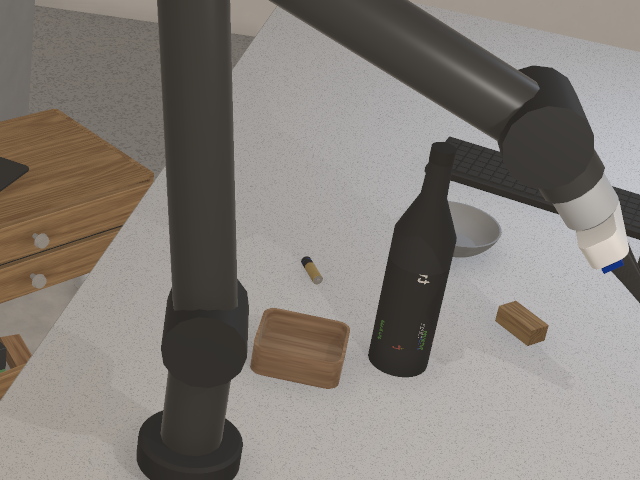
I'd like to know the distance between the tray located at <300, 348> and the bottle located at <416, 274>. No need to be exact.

I get 0.2 m.

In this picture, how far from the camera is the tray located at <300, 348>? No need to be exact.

Close to 1.8 m.

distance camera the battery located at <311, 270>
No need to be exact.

Roughly 1.9 m from the viewpoint.

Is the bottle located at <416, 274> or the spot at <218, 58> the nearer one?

It looks like the spot at <218, 58> is nearer.

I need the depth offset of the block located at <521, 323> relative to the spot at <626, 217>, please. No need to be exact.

Looks like -0.3 m.

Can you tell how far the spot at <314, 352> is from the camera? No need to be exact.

1.8 m.

